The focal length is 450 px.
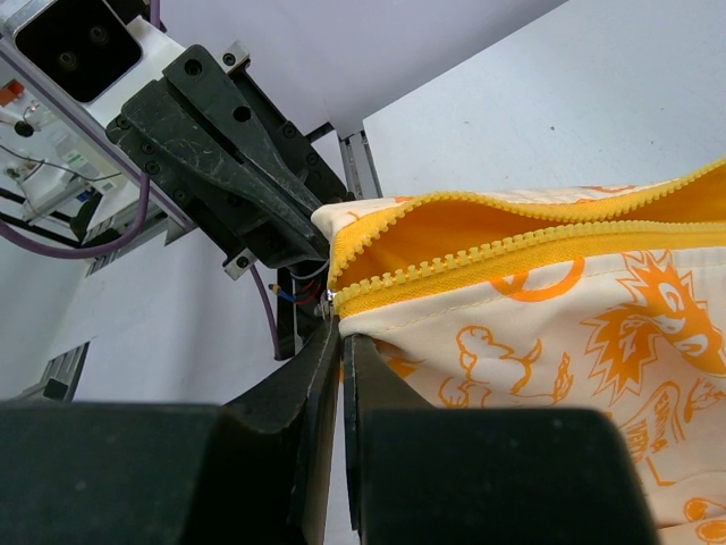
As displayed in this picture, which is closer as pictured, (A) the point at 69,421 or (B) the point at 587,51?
(A) the point at 69,421

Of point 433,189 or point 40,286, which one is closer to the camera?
point 433,189

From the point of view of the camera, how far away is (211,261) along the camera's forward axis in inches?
27.41

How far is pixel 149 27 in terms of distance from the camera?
0.214m

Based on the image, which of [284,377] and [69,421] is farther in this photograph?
[284,377]

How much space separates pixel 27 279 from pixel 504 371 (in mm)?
1342

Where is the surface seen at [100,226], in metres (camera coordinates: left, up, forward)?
(0.582, 0.116, 0.975)

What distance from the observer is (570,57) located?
1.798 ft

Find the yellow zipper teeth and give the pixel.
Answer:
[474,257]

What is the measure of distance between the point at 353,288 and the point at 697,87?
0.472 m

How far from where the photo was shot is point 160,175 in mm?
215

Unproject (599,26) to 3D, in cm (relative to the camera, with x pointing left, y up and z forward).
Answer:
(-29.9, 31.9, 55.5)

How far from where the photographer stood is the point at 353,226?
14.9cm

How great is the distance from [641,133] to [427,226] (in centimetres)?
38.9

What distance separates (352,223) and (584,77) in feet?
1.629

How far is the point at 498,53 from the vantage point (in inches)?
25.13

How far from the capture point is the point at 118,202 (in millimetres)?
1005

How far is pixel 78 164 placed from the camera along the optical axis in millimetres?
932
